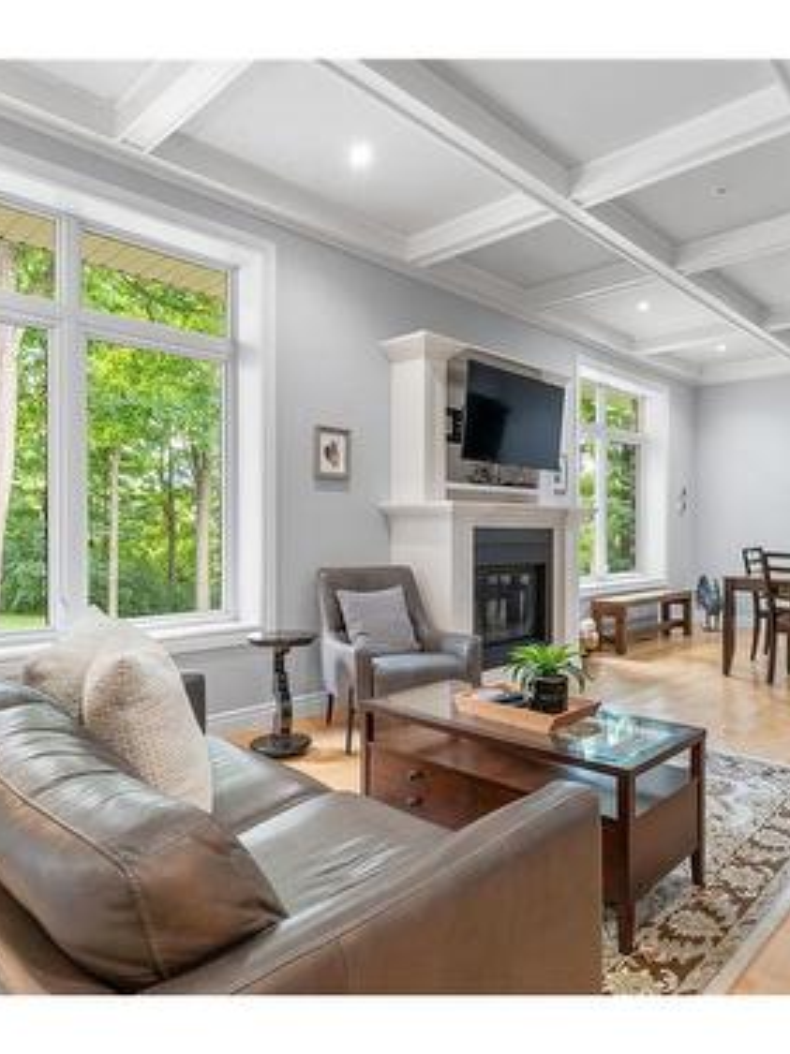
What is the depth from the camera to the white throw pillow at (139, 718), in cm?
134.8
